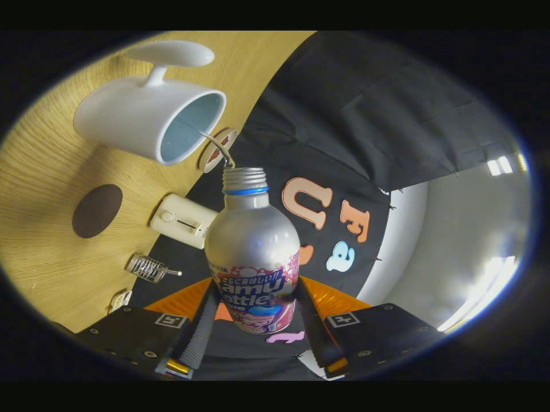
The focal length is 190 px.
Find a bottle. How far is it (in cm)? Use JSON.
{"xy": [251, 242], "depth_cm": 10.3}
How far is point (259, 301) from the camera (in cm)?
11.5
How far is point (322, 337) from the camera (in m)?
0.070
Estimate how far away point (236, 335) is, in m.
0.754
